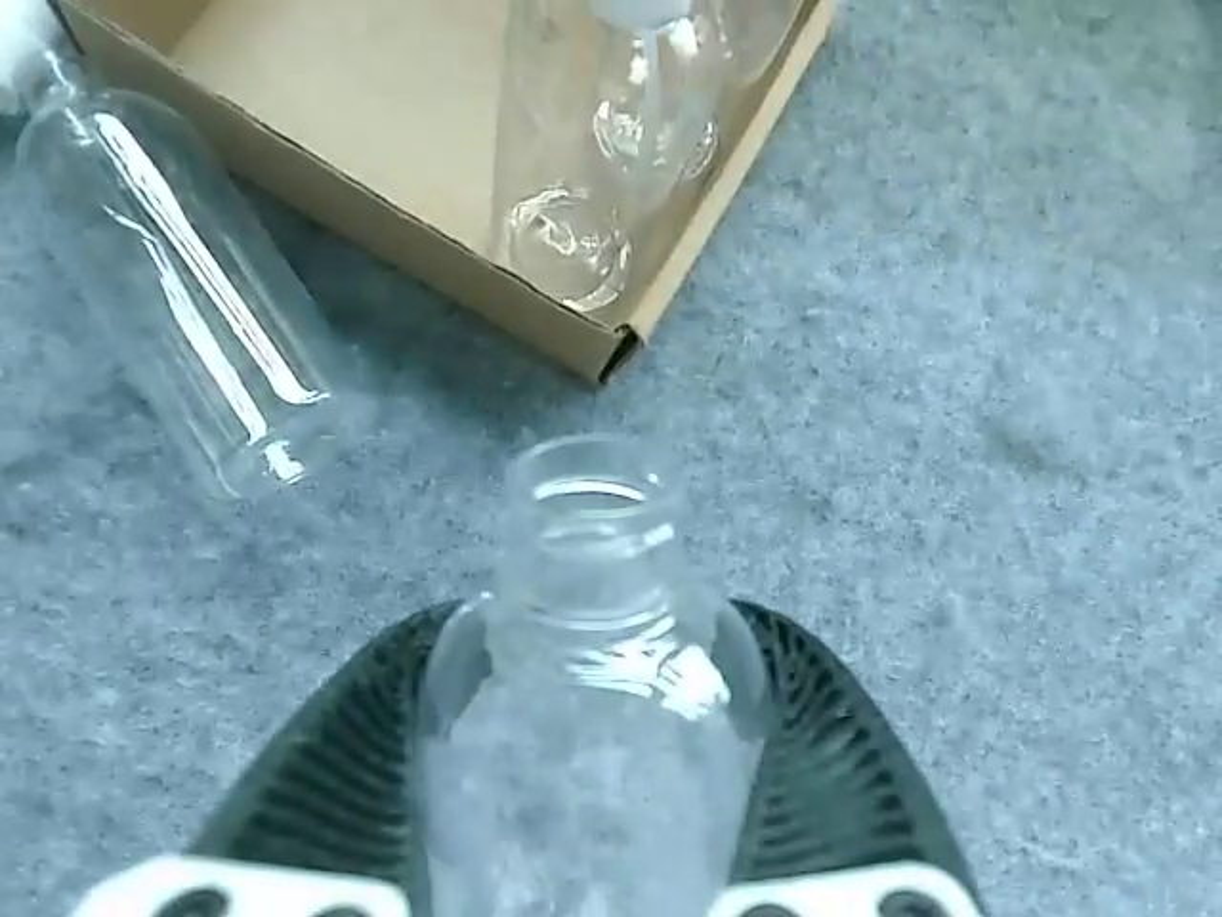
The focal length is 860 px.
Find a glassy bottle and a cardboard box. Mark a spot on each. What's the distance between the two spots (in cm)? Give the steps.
Glassy bottle: pixel (214, 325), depth: about 21.5 cm
Cardboard box: pixel (354, 106), depth: about 23.5 cm
Offset across the image: about 6.9 cm
Depth offset = 23.5 - 21.5 = 2.0 cm
Total distance = sqrt(offset across the image^2 + depth offset^2) = sqrt(6.9^2 + 2.0^2) = 7.2 cm
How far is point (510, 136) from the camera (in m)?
0.243
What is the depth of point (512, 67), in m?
0.248
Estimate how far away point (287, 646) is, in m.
0.203
